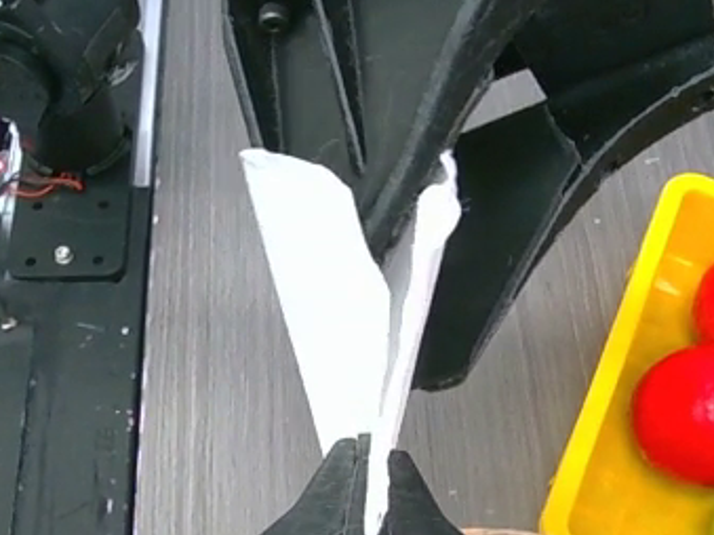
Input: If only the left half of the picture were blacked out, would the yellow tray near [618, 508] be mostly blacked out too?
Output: No
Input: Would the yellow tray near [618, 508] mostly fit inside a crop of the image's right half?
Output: Yes
